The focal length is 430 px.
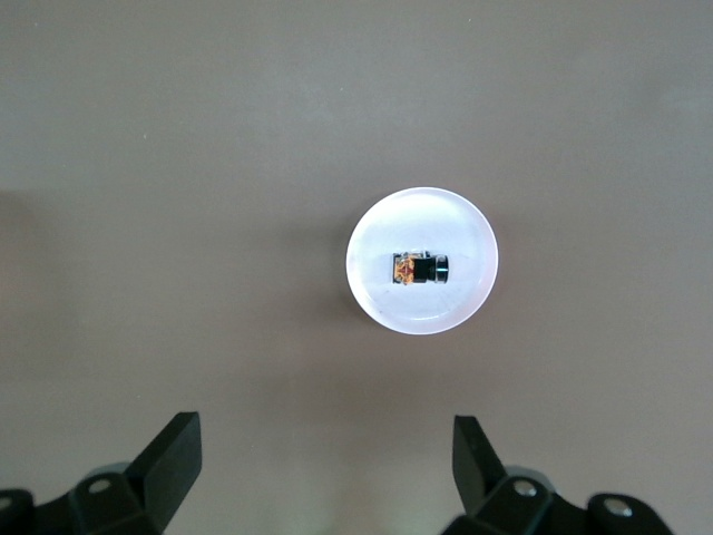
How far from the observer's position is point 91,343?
22.84 inches

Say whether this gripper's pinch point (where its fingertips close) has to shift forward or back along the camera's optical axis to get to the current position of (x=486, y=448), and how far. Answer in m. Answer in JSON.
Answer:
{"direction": "back", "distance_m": 0.040}

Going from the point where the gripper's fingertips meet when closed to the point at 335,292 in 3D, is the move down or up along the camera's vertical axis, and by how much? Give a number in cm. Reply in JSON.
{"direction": "up", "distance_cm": 3.0}

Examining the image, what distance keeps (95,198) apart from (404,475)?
560mm

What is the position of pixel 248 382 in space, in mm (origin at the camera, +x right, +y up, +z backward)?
(-151, -156, -591)

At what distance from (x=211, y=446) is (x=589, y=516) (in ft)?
2.015

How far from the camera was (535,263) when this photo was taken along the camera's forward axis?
1.788ft

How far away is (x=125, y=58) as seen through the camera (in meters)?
0.494

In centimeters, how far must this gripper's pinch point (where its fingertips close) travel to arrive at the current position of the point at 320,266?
39.4

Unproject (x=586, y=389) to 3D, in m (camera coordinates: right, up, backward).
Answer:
(0.311, -0.165, -0.586)

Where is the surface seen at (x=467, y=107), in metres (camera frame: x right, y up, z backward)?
(0.126, 0.189, -0.502)

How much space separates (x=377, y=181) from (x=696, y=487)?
63.6 cm

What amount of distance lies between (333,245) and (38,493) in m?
0.584

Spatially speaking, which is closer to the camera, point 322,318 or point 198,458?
point 198,458

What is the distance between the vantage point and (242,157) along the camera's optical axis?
519mm

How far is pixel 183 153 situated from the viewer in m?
0.518

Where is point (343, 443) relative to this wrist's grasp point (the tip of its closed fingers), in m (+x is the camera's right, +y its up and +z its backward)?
(-0.012, -0.187, -0.448)

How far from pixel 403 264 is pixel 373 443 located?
271mm

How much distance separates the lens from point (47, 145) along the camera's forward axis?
20.41 inches

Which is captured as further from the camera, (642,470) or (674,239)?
(642,470)

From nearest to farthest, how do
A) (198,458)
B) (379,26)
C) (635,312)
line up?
(198,458)
(379,26)
(635,312)

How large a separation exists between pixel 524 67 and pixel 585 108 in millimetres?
88

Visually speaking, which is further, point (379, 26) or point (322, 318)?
point (322, 318)

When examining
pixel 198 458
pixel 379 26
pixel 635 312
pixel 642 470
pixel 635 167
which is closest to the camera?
pixel 198 458

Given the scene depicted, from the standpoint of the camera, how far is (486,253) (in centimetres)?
53.2

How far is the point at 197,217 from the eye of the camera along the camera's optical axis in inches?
21.15

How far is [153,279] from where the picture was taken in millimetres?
557
